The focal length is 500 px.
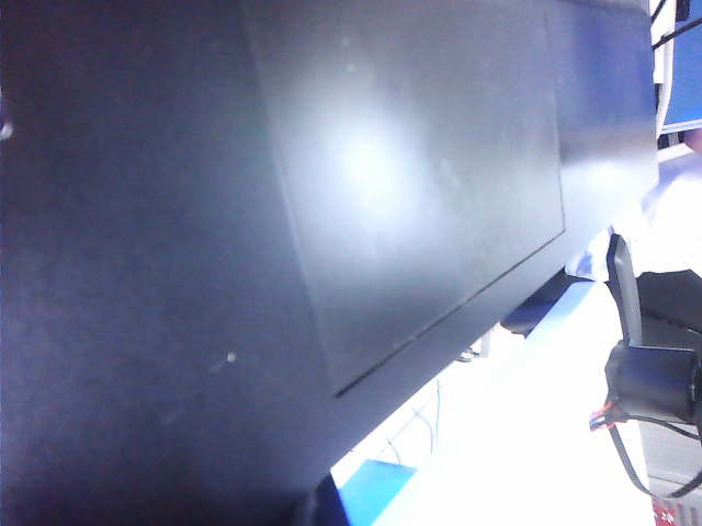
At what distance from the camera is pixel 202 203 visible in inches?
2.51

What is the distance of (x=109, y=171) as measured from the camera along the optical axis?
0.056 meters

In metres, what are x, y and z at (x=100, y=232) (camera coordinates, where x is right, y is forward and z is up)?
(-0.029, 0.055, 0.003)

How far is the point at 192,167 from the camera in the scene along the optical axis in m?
0.063

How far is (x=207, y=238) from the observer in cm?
6.5

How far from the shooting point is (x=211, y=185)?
65 millimetres

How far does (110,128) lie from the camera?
0.183 ft

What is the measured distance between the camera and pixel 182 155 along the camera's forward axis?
62mm

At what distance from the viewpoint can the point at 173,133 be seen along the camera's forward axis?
0.200ft

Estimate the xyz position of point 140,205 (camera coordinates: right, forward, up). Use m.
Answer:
(-0.026, 0.058, 0.007)
